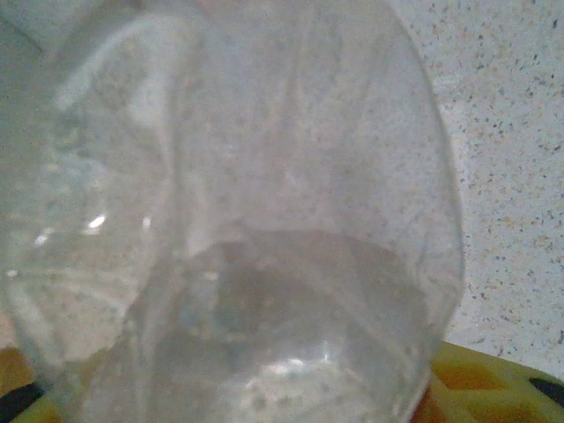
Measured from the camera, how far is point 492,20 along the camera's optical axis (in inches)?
7.19

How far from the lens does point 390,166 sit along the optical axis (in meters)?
0.143

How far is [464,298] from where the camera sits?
0.654 ft

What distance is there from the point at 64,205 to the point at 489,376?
0.502 feet

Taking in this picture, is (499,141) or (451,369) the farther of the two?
(499,141)

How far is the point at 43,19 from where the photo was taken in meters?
0.228

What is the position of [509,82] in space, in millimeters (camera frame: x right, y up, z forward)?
(122, 72, 184)

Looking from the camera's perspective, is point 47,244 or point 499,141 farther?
point 499,141

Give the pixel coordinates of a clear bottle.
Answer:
(229, 202)

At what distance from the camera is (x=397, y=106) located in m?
0.142

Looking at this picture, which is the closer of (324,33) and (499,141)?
(324,33)

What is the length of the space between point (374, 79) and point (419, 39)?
74mm

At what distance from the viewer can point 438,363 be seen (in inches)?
2.73

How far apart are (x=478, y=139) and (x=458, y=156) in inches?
0.52

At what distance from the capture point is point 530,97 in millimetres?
183

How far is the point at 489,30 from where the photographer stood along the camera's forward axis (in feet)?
0.601

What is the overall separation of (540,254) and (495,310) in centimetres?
4.0

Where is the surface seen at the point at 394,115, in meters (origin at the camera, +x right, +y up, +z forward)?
(0.046, 0.041, 0.142)
